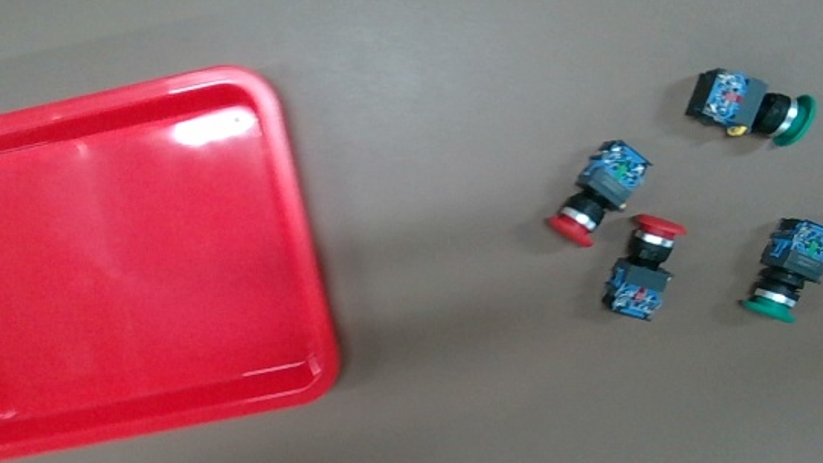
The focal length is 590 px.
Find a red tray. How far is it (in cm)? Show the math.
Pixel: (101, 276)
Opposite edges: (61, 102), (135, 434)
Size in pixels = sqrt((135 - 61)^2 + (434 - 102)^2) = 340 px
Real size: about 26.1 cm
Depth = focal length * real size / size in pixels = 590 * 26.1 / 340 = 45.3 cm
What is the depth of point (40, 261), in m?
0.476
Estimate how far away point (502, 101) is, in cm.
45.0
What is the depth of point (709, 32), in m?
0.439
